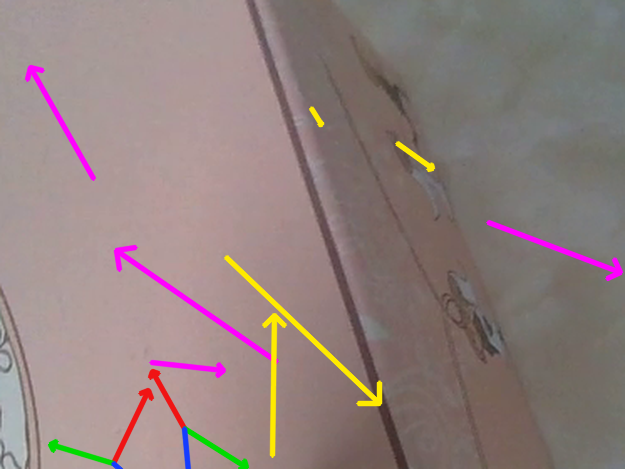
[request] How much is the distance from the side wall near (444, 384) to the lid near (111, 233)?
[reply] ~6.1cm
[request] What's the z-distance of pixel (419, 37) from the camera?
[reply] ~19.2cm
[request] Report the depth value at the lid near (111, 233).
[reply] ~11.6cm
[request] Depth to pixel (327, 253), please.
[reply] ~9.5cm
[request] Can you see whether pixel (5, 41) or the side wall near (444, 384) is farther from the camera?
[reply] Pixel (5, 41)
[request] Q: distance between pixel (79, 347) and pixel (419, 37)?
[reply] ~12.8cm
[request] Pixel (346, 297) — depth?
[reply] ~9.2cm
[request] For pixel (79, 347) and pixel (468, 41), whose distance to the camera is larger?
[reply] Pixel (468, 41)
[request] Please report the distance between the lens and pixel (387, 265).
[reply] ~10.4cm
